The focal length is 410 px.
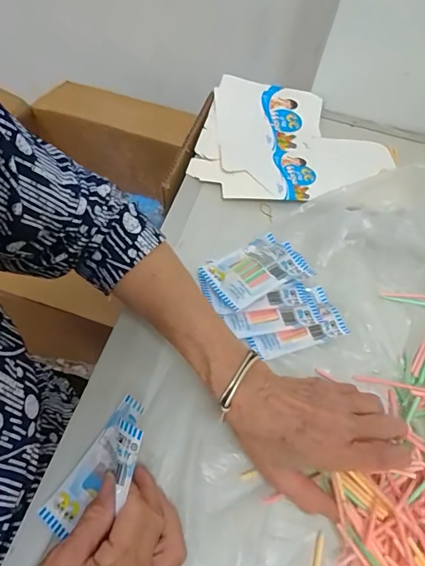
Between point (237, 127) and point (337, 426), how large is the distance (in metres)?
0.465

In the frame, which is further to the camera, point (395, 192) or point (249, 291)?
point (395, 192)

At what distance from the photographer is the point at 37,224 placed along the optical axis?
284mm

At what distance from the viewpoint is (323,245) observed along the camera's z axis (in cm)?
46.3

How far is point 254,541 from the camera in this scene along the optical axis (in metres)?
0.311

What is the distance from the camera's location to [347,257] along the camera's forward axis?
1.584 feet

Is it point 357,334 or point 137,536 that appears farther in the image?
point 357,334

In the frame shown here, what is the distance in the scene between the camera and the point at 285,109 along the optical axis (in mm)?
644

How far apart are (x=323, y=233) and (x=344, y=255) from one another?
0.123 ft

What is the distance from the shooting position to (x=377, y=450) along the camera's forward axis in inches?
12.10

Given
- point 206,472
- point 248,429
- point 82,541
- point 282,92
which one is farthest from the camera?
point 282,92

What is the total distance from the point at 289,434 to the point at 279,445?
0.011 metres

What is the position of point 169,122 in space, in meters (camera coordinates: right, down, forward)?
(-0.085, -0.320, 0.819)

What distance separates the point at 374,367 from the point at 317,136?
1.219ft

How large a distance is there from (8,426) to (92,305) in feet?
0.963

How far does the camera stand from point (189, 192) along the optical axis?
1.791 feet

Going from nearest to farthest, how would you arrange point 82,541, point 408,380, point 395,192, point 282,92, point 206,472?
point 82,541
point 206,472
point 408,380
point 395,192
point 282,92

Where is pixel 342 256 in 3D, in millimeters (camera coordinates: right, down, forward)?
(152, -31, 481)

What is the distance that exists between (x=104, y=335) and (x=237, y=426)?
53.3 cm

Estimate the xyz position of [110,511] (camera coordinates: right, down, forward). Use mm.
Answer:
(-68, 153, 274)

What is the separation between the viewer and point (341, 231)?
17.94 inches

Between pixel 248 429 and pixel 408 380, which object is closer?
pixel 248 429

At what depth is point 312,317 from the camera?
423 millimetres
